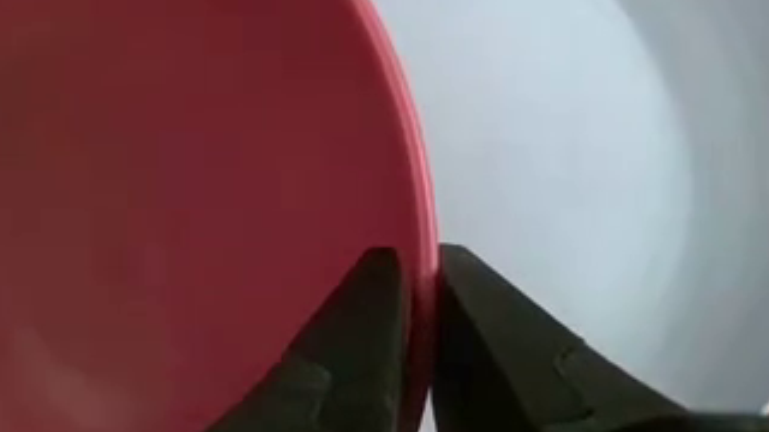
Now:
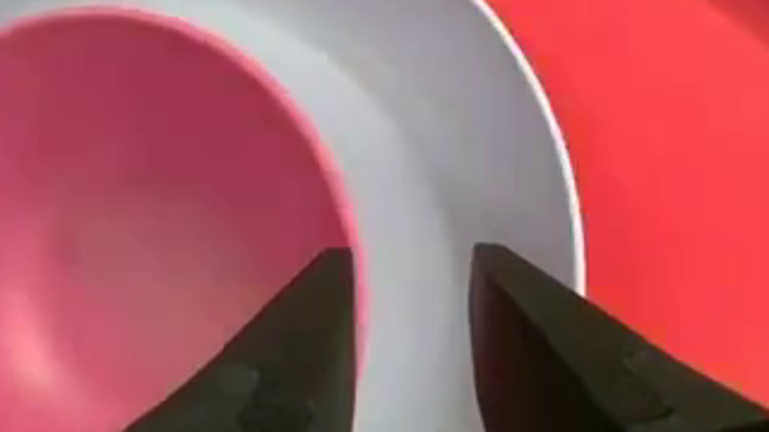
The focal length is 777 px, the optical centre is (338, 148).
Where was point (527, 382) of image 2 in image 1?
on the gripper
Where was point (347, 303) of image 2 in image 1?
on the gripper
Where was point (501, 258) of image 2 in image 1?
on the gripper
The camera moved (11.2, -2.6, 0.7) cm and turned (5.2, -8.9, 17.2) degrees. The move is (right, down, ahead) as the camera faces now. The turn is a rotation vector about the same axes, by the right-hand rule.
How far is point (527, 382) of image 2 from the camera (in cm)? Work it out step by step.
In image 1: it moves with the camera, so can't triangulate
Depth by eye ≈ 7.7 cm
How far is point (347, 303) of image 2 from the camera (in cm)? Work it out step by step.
In image 1: it moves with the camera, so can't triangulate
Depth by eye ≈ 8.6 cm
